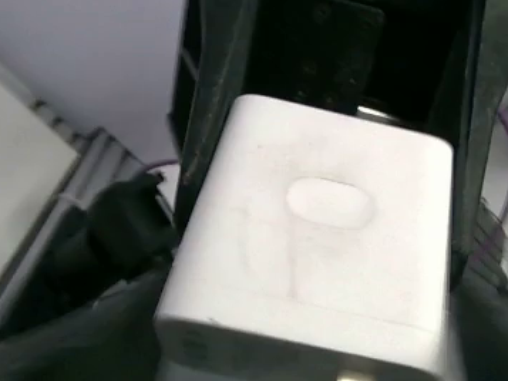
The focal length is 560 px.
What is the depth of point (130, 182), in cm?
50.6
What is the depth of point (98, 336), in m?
0.099
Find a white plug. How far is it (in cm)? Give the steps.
Position in the image: (306, 286)
Opposite edges: (185, 232), (443, 320)
Size in pixels = sqrt((443 - 185)^2 + (320 - 232)^2) = 273 px
Real size: about 5.2 cm
Depth = focal length * real size / size in pixels = 560 * 5.2 / 273 = 10.7 cm
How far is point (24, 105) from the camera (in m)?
0.665
